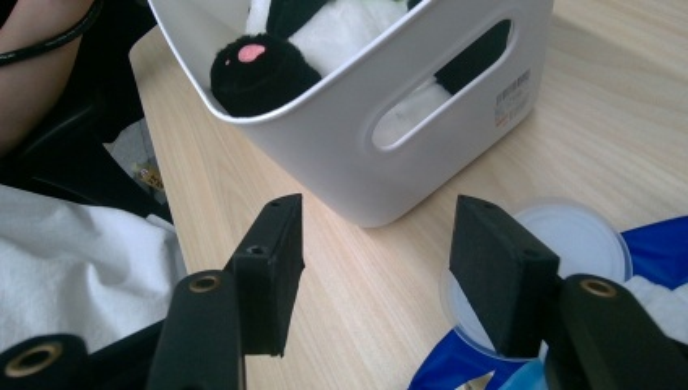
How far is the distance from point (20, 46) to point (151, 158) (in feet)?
4.00

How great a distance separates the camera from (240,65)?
16.0 cm

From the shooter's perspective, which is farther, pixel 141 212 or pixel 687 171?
pixel 141 212

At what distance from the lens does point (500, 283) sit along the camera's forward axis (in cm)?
7.6

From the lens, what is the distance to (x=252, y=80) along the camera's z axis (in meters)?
0.16

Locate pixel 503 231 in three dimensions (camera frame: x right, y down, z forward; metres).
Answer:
(0.037, 0.008, 0.080)

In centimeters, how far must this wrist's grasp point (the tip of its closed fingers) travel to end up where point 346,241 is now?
15.5

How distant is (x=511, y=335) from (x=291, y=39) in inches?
7.26

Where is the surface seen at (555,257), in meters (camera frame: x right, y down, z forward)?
(0.042, 0.012, 0.070)

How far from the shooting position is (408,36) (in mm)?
132

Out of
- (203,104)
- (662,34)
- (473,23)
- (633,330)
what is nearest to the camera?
(633,330)

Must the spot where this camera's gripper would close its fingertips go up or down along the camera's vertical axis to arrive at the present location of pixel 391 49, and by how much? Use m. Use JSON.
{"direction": "up", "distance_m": 0.063}

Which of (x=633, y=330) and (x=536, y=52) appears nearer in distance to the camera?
(x=633, y=330)

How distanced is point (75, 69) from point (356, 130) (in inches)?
22.29

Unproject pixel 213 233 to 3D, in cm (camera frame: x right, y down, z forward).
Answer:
(-11.8, 3.4, 32.1)

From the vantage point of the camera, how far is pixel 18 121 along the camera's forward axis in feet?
1.46

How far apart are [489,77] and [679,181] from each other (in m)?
0.13

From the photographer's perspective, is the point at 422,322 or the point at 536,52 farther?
the point at 422,322

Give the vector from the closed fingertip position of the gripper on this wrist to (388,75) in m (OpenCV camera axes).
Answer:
(0.009, -0.056, 0.028)

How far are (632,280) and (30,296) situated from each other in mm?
480

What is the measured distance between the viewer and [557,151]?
231 mm

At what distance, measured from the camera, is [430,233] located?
24.2 centimetres

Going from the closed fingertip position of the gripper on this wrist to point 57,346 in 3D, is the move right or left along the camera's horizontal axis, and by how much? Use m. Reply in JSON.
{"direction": "left", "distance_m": 0.053}

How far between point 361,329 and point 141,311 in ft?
0.82

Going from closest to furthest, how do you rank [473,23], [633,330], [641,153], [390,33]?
[633,330]
[390,33]
[473,23]
[641,153]

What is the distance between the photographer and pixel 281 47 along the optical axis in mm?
166

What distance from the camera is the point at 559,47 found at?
26.2cm
